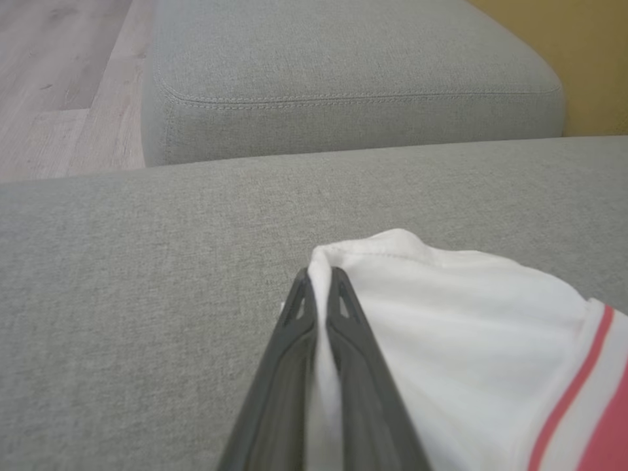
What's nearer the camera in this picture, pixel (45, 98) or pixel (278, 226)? pixel (278, 226)
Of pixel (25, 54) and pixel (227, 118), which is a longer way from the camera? pixel (25, 54)
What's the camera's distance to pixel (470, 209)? 18.3 centimetres
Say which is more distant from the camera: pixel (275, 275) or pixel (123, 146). pixel (123, 146)
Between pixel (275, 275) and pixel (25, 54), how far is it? 148.4 centimetres
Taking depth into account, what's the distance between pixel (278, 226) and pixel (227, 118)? 20.9 centimetres
